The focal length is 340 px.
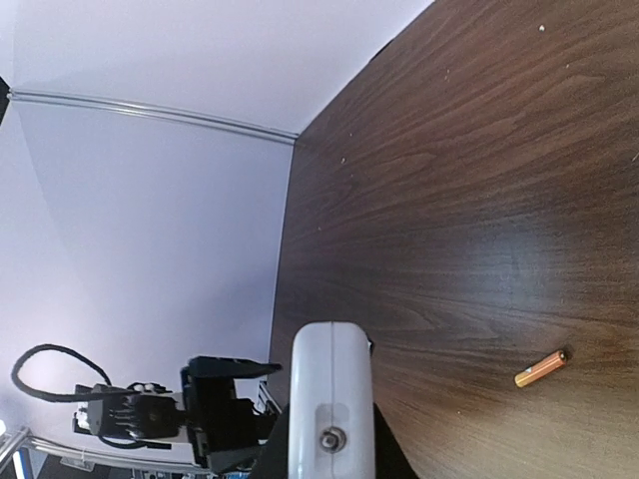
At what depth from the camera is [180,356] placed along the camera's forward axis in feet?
2.694

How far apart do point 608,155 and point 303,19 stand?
1.714 feet

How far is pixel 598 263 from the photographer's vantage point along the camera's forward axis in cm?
17.4

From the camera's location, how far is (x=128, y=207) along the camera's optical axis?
81.0 centimetres

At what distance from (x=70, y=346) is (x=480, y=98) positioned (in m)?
1.038

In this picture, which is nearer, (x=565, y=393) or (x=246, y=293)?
(x=565, y=393)

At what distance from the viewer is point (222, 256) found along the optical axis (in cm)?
89.4

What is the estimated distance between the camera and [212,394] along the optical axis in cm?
27.8

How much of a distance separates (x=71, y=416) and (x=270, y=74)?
1059 millimetres

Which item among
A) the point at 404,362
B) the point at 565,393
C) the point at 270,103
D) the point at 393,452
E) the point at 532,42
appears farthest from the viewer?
the point at 270,103

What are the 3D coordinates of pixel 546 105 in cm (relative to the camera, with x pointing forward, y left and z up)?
(22.4, -18.5, 11.0)

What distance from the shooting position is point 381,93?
1.640 feet

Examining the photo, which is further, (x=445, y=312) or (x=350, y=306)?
(x=350, y=306)

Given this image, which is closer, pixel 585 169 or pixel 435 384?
pixel 585 169

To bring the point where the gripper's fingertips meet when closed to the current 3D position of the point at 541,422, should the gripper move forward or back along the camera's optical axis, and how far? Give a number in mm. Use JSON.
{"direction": "forward", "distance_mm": 94}

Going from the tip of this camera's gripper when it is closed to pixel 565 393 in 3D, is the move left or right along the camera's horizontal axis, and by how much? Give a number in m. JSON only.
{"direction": "right", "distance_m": 0.166}

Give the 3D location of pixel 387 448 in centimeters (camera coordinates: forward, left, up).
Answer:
(7.0, -1.5, -5.1)

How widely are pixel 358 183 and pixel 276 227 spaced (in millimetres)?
472

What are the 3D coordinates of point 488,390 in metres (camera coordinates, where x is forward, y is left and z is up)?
(0.240, -0.138, -0.128)

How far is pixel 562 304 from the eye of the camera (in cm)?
19.6

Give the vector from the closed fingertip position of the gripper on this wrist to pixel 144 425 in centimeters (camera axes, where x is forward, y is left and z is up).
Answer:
(10.5, 13.3, -8.3)

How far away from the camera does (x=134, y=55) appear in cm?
60.3

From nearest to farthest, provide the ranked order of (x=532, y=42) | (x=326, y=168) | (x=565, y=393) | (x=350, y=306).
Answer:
1. (x=565, y=393)
2. (x=532, y=42)
3. (x=350, y=306)
4. (x=326, y=168)

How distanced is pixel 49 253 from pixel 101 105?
0.447 meters

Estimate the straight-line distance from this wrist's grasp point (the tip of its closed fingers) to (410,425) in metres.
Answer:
0.284

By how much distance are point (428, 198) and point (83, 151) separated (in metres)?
0.915

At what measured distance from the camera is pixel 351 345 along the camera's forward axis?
6.6 centimetres
